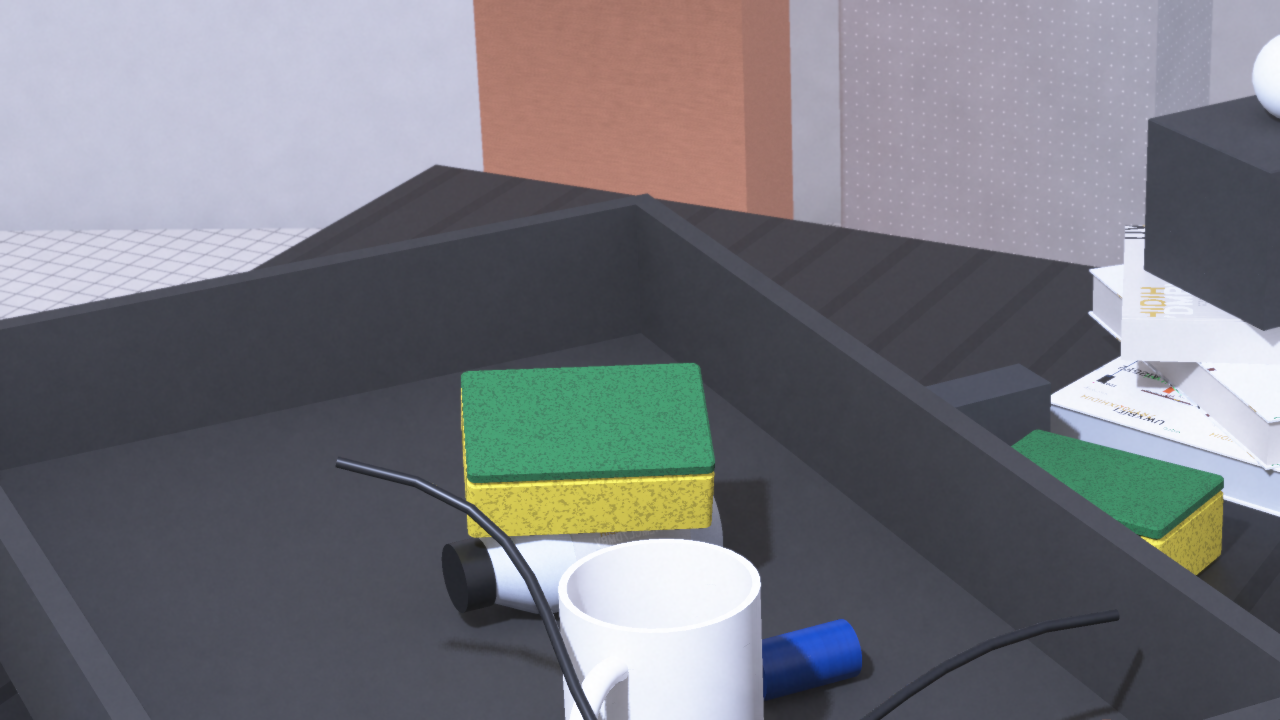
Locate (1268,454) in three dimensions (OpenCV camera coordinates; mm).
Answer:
(283, 43, 1351)

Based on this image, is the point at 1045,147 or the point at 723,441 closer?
the point at 723,441

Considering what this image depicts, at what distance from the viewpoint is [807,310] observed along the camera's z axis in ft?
4.62

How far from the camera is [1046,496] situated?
47.90 inches

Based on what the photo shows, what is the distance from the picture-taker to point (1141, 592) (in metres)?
1.16

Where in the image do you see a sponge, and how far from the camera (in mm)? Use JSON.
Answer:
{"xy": [587, 449], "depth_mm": 1249}

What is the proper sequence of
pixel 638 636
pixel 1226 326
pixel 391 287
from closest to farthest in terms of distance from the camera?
pixel 638 636, pixel 1226 326, pixel 391 287

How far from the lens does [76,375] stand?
145.0 cm

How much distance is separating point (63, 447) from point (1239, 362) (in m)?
0.56

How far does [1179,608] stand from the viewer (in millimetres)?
1140

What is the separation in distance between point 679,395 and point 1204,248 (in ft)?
0.94

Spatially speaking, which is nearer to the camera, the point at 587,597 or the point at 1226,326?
the point at 587,597

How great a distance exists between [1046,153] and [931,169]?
121 millimetres

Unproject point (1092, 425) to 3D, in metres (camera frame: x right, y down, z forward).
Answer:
(0.214, 0.031, 1.419)

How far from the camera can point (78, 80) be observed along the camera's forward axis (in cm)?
373.0

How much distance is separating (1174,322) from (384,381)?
0.40 m

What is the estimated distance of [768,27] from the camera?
8.223ft

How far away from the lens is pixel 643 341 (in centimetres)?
156.7
